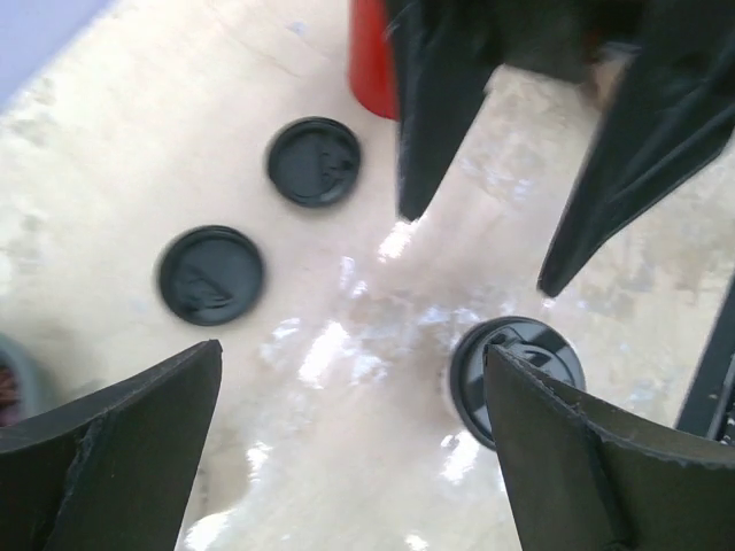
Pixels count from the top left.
What's the 3D distance pixel x=116, y=284 to pixel x=612, y=75?
=> Estimated: 51.0 cm.
From this vantage point, how far off is pixel x=666, y=125?
=> 11.6 cm from the camera.
Determine whether pixel x=335, y=108 is positioned at a distance of less than 20 cm from the camera. True or false?
=> false
Which of the two, pixel x=598, y=294 or pixel x=76, y=411, is further from the camera?
=> Pixel x=598, y=294 lies farther out.
How far back from the lens is pixel x=612, y=75?
=> It's roughly 43.5 cm from the lens.
Estimate how far pixel x=76, y=411 lies from pixel x=666, y=125 in the physical scene.
=> Roughly 15.3 cm in a straight line.
Find the distance between pixel x=116, y=284 and the camera.
=> I'd say 39.9 cm.
